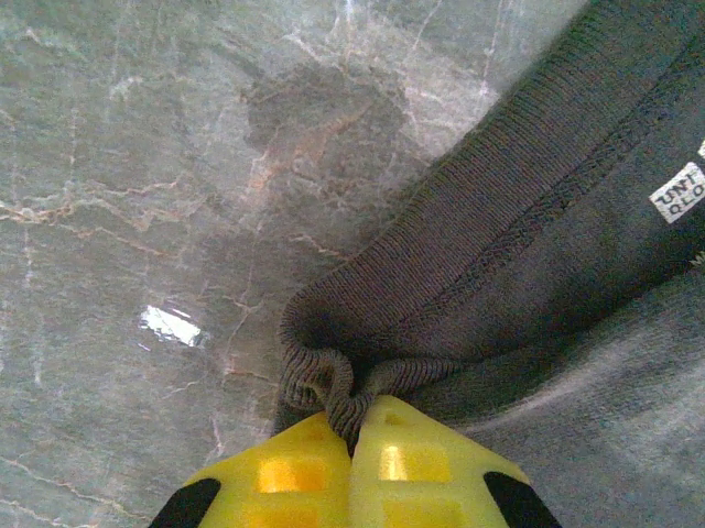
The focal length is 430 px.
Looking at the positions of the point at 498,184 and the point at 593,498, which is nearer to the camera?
the point at 498,184

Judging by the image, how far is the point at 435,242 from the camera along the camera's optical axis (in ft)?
0.275

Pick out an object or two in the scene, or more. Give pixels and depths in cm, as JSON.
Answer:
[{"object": "dark t-shirt", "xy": [573, 253], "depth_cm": 8.5}, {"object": "grey marbled table", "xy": [132, 165], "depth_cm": 8.1}]

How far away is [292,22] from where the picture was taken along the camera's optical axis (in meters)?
0.076

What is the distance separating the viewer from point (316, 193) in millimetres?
85

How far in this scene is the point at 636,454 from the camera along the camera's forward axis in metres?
0.098

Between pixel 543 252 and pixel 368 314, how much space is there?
0.037 m

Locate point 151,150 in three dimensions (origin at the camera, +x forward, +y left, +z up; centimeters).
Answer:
(8.1, 3.7, 2.2)

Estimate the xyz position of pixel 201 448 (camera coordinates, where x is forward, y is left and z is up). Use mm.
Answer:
(101, 34, -43)

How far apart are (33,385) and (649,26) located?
0.141m

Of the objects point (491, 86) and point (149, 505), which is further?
point (149, 505)

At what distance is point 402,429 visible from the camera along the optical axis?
0.078m

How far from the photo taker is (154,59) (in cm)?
7.6

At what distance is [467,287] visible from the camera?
8.6 cm

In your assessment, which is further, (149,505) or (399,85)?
(149,505)

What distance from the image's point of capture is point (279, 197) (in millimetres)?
85

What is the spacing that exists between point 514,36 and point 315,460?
0.082 m
